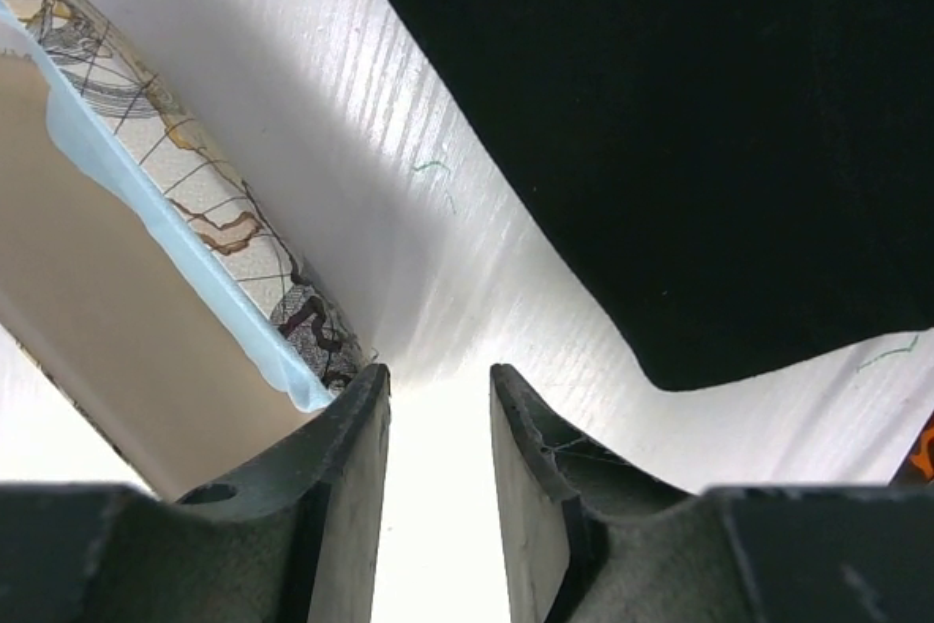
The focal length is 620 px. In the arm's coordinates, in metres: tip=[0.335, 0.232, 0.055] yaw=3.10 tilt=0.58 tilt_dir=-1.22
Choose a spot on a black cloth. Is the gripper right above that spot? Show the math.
Black cloth: at (711, 105)
Spot straight below the gripper: (475, 312)
Error right in the picture ≈ 0.056 m
Error up in the picture ≈ 0.062 m
Picture right, in the arm's axes = (cos(yaw), sin(yaw)) = (cos(3.10), sin(3.10)) = (-0.999, 0.042)
Picture up, in the arm's axes = (-sin(yaw), cos(yaw)) = (-0.042, -0.999)
Move = error right × picture right + error up × picture up = 0.056 × (-0.999, 0.042) + 0.062 × (-0.042, -0.999) = (-0.059, -0.060) m
Target = tip + move = (0.335, 0.232) + (-0.059, -0.060) = (0.276, 0.172) m
Length of the move = √((-0.059)² + (-0.060)²) = 0.084 m
Lined up (within 0.02 m)? 0.084 ≥ 0.02, so no
